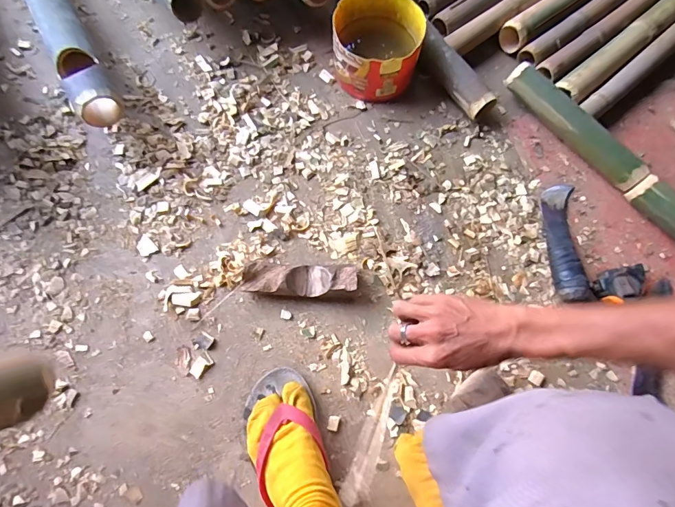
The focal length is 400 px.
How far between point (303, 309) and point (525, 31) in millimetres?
623

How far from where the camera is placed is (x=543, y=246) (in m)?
0.61

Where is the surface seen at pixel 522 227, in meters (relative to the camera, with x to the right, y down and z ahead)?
(0.294, -0.041, 0.623)

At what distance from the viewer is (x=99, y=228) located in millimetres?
602

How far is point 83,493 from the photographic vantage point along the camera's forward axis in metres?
0.49

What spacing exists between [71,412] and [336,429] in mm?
346

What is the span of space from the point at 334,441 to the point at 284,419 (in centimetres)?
8.1

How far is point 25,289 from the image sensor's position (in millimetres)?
566

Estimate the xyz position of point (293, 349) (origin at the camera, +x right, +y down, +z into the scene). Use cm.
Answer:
(-6.1, 13.6, 56.4)

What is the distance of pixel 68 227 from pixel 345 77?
1.607 ft

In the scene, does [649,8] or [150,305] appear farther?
[649,8]

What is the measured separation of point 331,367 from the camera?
55.5 centimetres

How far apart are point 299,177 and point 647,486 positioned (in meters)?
0.58

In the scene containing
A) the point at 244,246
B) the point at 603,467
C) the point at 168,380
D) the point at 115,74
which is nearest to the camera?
the point at 603,467

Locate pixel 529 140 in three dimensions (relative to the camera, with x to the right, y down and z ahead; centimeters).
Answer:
(33.0, -19.3, 67.5)

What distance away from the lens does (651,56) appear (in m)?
0.71

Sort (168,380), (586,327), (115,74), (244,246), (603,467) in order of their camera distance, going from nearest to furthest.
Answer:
(603,467), (586,327), (168,380), (244,246), (115,74)

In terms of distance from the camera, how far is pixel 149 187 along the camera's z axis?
62.0cm

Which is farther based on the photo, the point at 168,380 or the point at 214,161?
the point at 214,161

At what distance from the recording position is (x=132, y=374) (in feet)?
1.78

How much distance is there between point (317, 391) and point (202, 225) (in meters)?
0.30

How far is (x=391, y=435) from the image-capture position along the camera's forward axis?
1.717 feet

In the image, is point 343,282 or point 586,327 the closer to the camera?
point 586,327
